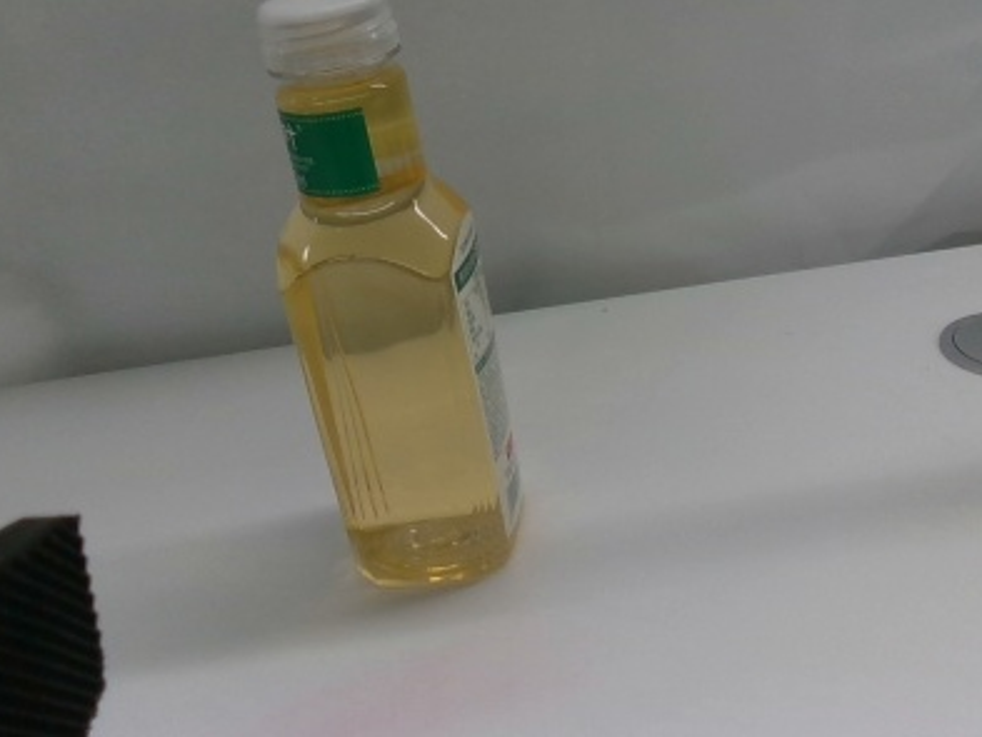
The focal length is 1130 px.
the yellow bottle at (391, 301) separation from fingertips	9 inches.
